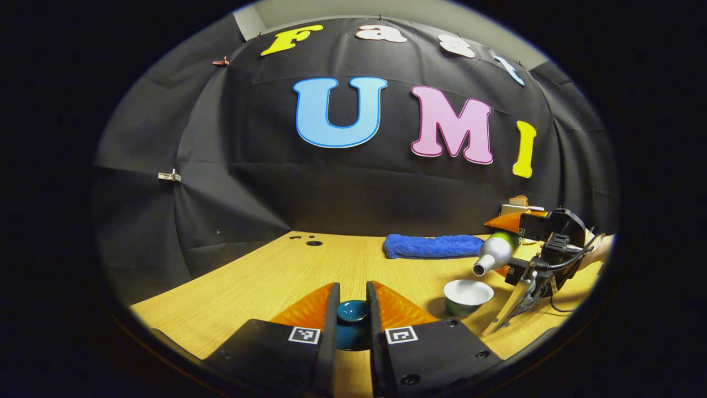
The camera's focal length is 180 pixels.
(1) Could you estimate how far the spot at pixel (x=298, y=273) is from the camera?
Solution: 34.6 cm.
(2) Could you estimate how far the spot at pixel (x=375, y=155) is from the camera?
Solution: 59.6 cm.
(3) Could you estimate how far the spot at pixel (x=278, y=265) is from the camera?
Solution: 37.3 cm.
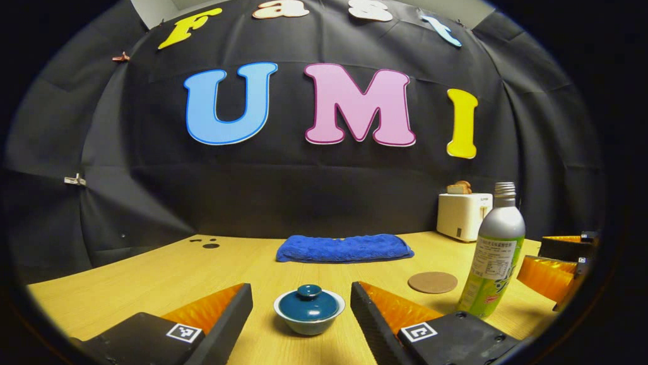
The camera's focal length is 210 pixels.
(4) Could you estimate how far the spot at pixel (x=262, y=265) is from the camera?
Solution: 43.2 cm.
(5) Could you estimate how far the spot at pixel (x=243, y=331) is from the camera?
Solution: 16.6 cm.
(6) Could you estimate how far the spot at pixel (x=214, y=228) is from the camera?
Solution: 63.9 cm.
